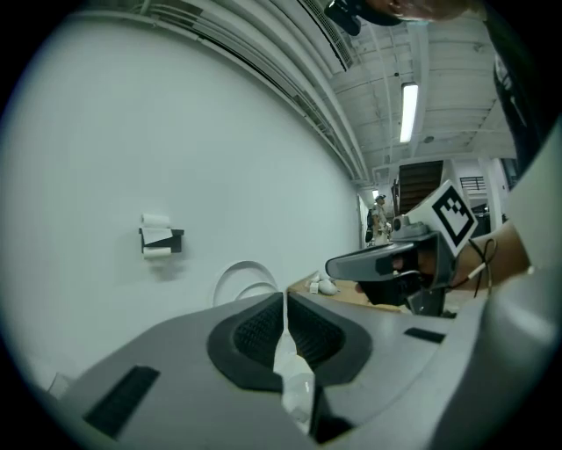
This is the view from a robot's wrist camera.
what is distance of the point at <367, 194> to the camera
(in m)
4.367 m
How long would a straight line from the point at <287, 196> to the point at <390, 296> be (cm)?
102.6 cm
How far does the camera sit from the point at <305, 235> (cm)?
127.5 cm
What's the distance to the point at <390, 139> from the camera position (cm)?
171.8 cm
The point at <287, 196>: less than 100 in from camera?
yes
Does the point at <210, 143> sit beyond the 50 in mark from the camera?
no
